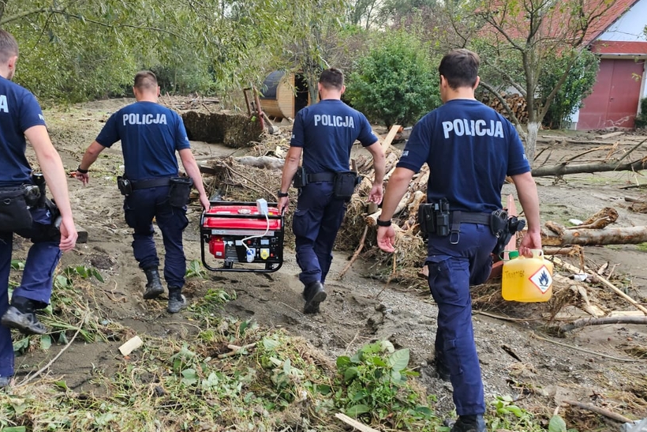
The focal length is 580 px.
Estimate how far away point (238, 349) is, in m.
4.109
